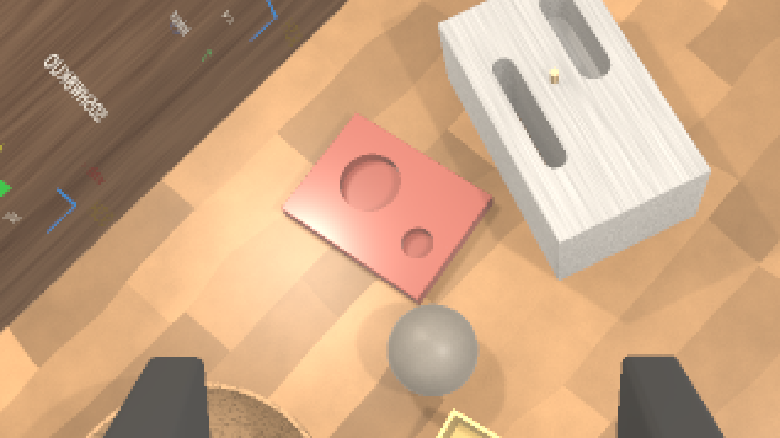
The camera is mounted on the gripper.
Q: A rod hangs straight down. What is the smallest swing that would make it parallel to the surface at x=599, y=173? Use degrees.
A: approximately 90°
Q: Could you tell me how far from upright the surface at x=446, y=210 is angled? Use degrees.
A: approximately 90°
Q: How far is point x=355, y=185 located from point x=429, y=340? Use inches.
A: approximately 5 inches
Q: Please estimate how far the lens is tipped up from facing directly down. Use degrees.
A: approximately 22°
